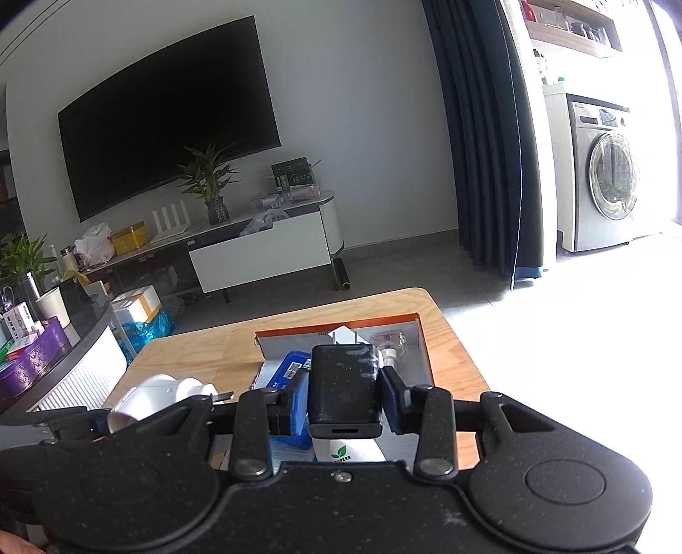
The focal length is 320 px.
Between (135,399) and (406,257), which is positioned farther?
(406,257)

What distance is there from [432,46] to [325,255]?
49.26 inches

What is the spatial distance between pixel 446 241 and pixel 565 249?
2.283 ft

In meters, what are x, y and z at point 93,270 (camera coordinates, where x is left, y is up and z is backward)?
(1.330, 0.155, -1.300)

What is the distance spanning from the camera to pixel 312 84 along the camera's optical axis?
1.32 meters

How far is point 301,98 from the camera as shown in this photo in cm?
135.7

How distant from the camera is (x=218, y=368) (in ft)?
1.49

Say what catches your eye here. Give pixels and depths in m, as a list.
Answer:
- green leaf (336,454): 0.228 m
- black charger block (344,383): 0.120 m

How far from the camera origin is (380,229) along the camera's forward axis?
1714 millimetres

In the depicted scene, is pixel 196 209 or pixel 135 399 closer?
pixel 135 399

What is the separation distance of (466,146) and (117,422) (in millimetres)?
1486

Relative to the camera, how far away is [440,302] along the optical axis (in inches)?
47.98

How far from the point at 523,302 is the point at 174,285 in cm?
169.3

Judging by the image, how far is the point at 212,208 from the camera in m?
1.39

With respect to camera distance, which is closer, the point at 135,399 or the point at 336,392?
the point at 336,392

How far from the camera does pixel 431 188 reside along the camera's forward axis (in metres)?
1.59

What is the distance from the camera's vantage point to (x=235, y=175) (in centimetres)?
150.2

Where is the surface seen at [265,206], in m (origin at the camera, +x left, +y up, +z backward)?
(0.354, 0.422, -1.369)
